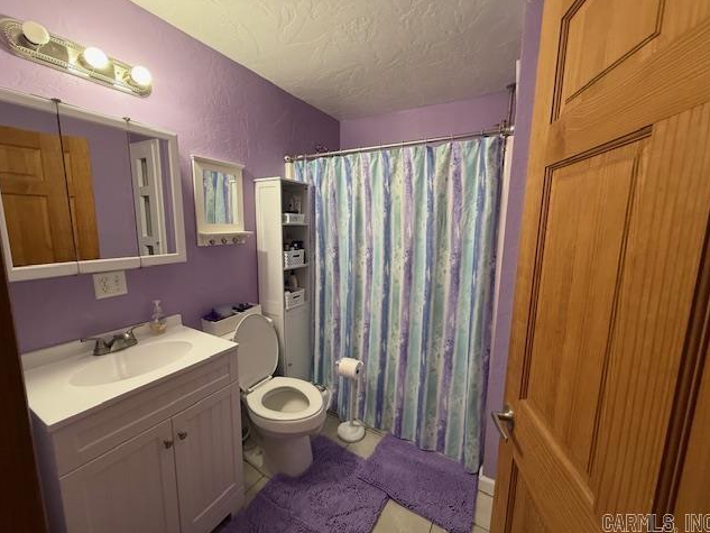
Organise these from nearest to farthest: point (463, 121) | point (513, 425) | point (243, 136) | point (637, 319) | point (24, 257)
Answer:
point (637, 319) → point (513, 425) → point (24, 257) → point (243, 136) → point (463, 121)

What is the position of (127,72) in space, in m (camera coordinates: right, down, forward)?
(-0.99, -0.85, 1.27)

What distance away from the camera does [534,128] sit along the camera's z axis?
768mm

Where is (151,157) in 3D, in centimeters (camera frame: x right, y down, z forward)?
(-95, -51, 136)

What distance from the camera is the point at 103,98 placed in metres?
1.23

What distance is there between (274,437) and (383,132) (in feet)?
7.70

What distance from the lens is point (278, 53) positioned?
1.62 m

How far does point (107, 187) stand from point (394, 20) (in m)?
1.51

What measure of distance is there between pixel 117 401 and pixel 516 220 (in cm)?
169

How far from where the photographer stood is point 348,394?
214 centimetres

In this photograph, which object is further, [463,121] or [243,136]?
[463,121]

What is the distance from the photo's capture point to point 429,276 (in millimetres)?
1747

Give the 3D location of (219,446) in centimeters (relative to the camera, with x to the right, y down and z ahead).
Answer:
(-61, 81, 131)

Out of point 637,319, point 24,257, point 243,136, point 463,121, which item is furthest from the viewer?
point 463,121

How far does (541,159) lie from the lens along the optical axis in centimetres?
73

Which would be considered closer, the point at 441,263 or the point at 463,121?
the point at 441,263

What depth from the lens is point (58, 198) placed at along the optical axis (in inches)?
44.5

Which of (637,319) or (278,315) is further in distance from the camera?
(278,315)

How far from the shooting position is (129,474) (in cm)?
101

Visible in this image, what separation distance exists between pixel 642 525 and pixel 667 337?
267 mm

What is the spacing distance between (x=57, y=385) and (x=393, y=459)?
1662 millimetres

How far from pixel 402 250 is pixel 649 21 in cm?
144

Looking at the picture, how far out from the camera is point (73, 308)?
1192mm
